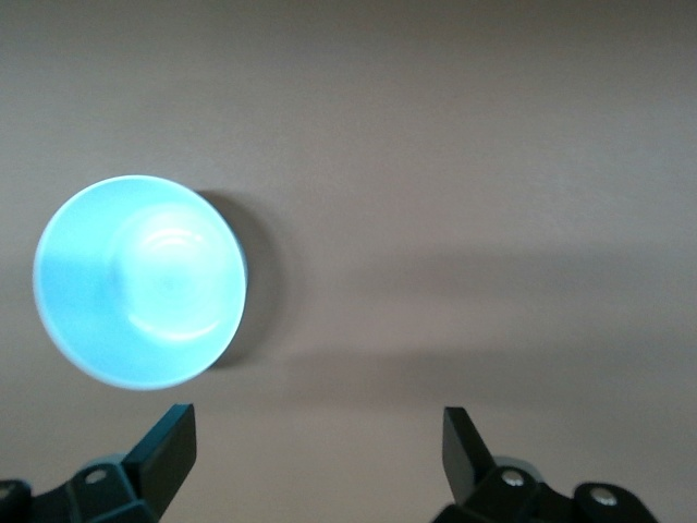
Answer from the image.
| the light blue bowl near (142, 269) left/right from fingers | 0.125 metres to the left |
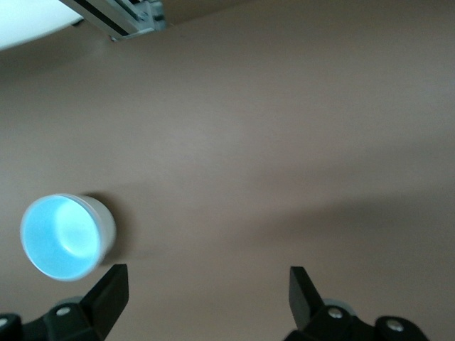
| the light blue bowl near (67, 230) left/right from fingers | 0.238 metres to the left |
